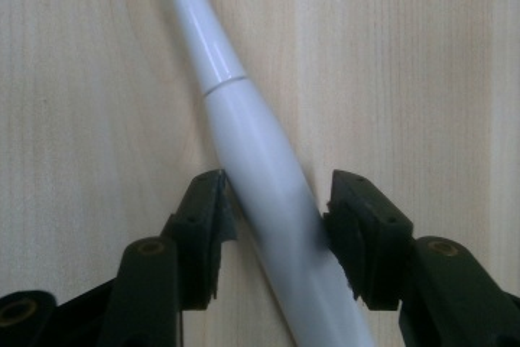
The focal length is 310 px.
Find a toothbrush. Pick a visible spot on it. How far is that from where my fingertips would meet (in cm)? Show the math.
Where the fingertips would meet: at (272, 197), depth: about 11.2 cm
Toothbrush: at (257, 159), depth: about 8.6 cm
Ahead = object depth - fingertip depth = 8.6 - 11.2 = -2.6 cm
Right of the fingertips: about -0.6 cm
Down from the fingertips: about -1.2 cm
Straight-line distance = sqrt(ahead^2 + right^2 + down^2) = sqrt((-2.6)^2 + (-0.6)^2 + (-1.2)^2) = 2.9 cm
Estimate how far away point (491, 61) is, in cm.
12.3
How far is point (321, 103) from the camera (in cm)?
11.6
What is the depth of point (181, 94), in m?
0.109
